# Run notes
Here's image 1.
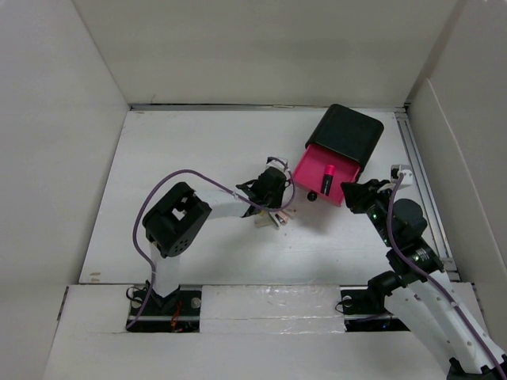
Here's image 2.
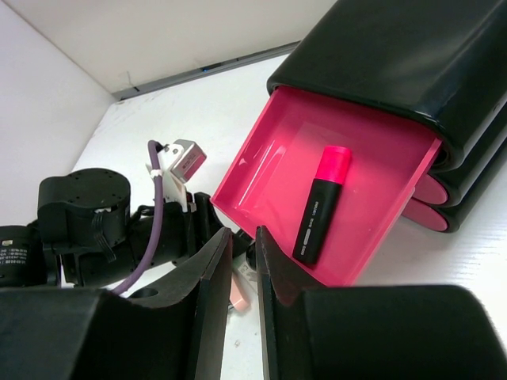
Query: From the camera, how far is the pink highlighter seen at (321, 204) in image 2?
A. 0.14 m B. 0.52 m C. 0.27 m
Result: C.
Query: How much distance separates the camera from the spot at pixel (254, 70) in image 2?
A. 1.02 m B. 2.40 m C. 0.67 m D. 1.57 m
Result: C.
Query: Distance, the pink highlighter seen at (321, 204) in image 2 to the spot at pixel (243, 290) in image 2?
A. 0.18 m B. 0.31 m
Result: A.
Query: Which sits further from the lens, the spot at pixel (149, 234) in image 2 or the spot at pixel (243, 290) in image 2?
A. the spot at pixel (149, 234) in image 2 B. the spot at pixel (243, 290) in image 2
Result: B.
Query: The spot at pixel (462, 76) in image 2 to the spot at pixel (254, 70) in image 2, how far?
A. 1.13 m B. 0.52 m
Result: B.
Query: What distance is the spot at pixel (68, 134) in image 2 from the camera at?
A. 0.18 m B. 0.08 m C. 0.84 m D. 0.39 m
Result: C.
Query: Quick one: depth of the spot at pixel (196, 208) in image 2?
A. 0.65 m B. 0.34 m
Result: B.
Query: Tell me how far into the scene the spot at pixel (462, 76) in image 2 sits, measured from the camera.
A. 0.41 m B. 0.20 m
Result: B.
